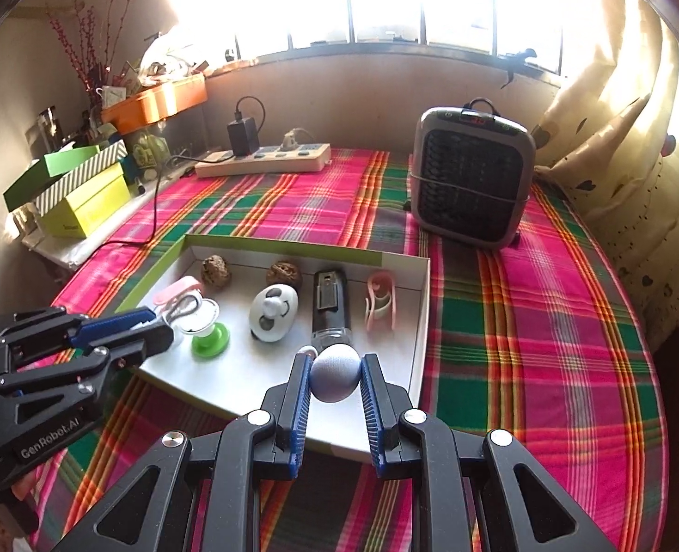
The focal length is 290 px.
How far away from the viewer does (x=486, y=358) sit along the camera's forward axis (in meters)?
0.181

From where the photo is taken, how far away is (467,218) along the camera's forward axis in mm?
251

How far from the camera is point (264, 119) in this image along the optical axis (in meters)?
0.575

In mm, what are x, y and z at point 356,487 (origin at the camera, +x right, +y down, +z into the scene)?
(10, 119, 128)

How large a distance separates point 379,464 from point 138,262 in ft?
1.190

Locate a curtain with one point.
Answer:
(621,134)

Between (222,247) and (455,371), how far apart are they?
231 mm

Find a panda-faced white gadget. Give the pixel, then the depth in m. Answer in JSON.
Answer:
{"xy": [274, 313], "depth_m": 0.198}

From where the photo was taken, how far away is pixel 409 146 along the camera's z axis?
1.724 feet

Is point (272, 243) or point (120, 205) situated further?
point (120, 205)

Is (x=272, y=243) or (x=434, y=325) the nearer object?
(x=434, y=325)

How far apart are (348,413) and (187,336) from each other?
0.145 metres

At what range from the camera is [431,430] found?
0.069m

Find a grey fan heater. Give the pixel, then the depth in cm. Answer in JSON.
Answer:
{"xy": [471, 175], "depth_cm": 22.7}

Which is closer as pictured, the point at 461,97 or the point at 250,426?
the point at 250,426

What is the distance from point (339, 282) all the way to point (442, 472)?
0.559 ft

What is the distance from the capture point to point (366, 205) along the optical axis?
0.341 meters

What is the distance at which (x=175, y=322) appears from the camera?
0.593 ft

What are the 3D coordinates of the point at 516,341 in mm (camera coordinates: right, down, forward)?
(141, 50, 190)

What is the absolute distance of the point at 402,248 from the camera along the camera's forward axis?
27.8 cm
